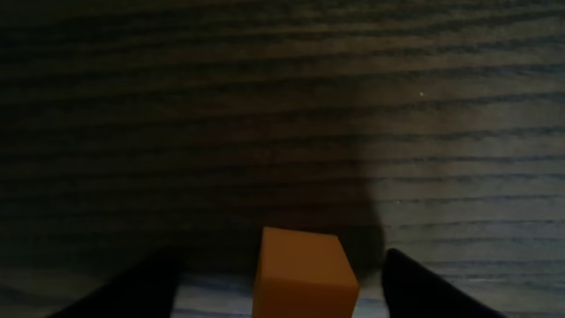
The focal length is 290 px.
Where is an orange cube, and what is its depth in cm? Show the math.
Position in the image: (306, 285)
Opposite edges: (258, 272), (357, 283)
Size in pixels = √((357 - 258)² + (283 - 272)²) = 100 px
Real size ≈ 2.5 cm
Depth = focal length · real size / size in pixels = 290 · 2.5 / 100 = 7.2 cm
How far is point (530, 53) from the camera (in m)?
0.085
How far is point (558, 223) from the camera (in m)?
0.101
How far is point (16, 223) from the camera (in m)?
0.096
